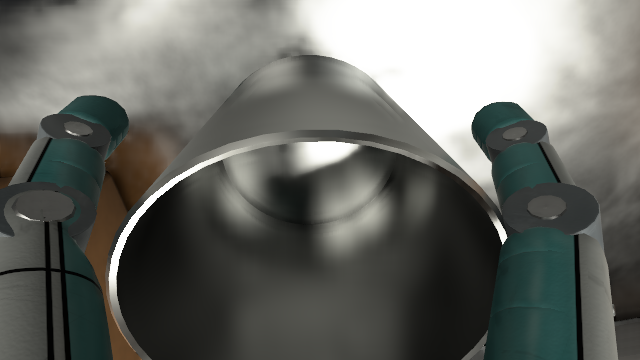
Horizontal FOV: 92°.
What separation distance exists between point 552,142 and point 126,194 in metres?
0.27

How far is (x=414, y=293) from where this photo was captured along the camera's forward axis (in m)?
0.13

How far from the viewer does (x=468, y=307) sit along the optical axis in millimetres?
103

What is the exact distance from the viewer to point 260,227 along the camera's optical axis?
0.19m

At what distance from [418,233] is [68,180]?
0.427 feet

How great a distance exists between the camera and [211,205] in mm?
157

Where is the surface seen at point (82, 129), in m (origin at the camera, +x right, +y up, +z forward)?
(-0.068, 0.014, 0.088)

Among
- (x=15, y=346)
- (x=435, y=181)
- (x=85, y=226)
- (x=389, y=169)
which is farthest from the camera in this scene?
(x=389, y=169)

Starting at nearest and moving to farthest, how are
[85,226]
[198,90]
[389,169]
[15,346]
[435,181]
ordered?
1. [15,346]
2. [85,226]
3. [435,181]
4. [198,90]
5. [389,169]

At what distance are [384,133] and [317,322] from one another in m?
0.11

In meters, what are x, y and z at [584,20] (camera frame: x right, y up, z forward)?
(0.136, 0.082, 0.159)

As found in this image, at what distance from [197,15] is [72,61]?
7.0 centimetres

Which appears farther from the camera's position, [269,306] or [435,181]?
[269,306]

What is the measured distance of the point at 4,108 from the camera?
0.549ft

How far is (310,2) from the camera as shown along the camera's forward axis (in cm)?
14.9

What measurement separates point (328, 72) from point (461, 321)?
10.1cm

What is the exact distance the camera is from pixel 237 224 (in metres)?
0.17

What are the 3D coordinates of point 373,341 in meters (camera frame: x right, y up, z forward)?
(0.022, -0.068, 0.129)

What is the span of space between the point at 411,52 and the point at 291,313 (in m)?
0.14

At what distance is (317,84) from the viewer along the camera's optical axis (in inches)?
3.82

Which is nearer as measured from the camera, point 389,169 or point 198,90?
point 198,90

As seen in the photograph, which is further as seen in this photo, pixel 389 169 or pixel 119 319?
pixel 389 169

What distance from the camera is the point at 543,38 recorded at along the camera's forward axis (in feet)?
0.53
